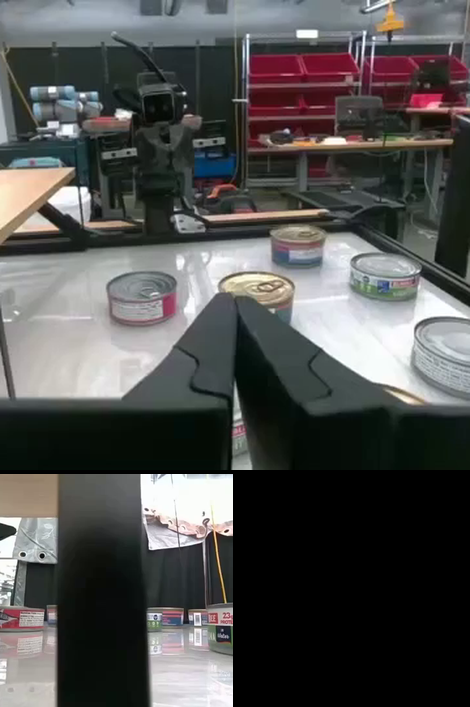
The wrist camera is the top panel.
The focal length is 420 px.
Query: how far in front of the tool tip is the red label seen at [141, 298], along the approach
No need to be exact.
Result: 331 mm.
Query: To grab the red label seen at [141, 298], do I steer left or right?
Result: Left, no doubt.
